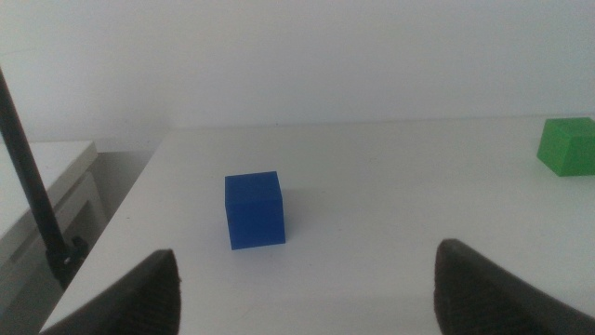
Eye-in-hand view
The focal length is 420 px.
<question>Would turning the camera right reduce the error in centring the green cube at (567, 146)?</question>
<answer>yes</answer>
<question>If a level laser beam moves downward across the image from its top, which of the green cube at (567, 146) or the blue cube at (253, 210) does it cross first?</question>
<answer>the green cube</answer>
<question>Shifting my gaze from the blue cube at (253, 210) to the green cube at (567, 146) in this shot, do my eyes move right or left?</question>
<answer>right</answer>
